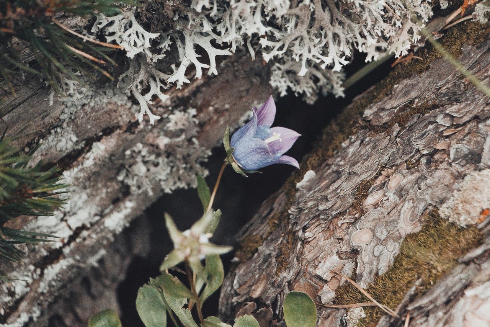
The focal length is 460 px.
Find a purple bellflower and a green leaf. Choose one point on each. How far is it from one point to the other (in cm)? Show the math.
Purple bellflower: pixel (262, 141), depth ~ 20.8 cm
Green leaf: pixel (212, 276), depth ~ 19.9 cm
Difference in the image plane ~ 6.4 cm
Depth difference = 20.8 - 19.9 = 0.9 cm
Total distance = sqrt(difference in the image plane**2 + depth difference**2) = sqrt(6.4**2 + 0.9**2) = 6.5 cm
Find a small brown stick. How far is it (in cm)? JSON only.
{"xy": [85, 37], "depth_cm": 18.5}
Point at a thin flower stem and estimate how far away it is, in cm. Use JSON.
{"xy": [216, 187], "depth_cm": 20.7}
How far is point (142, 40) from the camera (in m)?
0.204
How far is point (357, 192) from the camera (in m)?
0.209
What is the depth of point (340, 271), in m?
0.201
